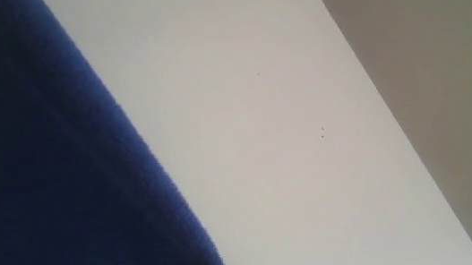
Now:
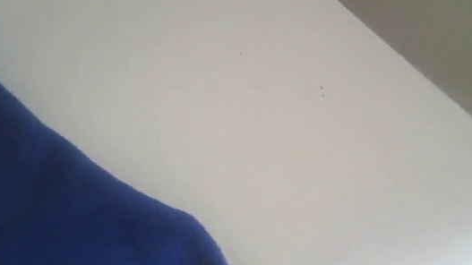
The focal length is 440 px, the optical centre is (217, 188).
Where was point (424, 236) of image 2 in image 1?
out of view
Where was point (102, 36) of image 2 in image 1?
[137, 14]
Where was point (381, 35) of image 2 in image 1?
[385, 95]
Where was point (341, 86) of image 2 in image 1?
[341, 130]
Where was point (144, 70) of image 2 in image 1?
[169, 60]
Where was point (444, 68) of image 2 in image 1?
[432, 141]
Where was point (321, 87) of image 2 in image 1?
[324, 126]
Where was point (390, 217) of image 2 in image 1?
[357, 264]
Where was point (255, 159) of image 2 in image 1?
[251, 176]
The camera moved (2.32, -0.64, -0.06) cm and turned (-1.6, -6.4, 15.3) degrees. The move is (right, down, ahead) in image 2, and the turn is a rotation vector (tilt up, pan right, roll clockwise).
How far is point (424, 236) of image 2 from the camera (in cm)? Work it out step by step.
In image 1: out of view, so can't triangulate
Depth ~ 28.3 cm
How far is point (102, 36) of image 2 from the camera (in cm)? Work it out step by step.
In image 1: (137, 14)
Lens distortion: small
Corrected for the turn = (137, 14) rotated by (1.6, 6.4, -15.3) degrees = (142, 24)
Parallax in x = 142 - 102 = 40 px
Pixels from centre = 142 - 217 = -75 px
Depth = (focal length * move right - pixels from centre * move ahead) / parallax = (440 * 2.32 - (-75) * (-0.06)) / 40 = (1020.8 - 4.5) / 40 = 1016.3 / 40 = 25.4 cm
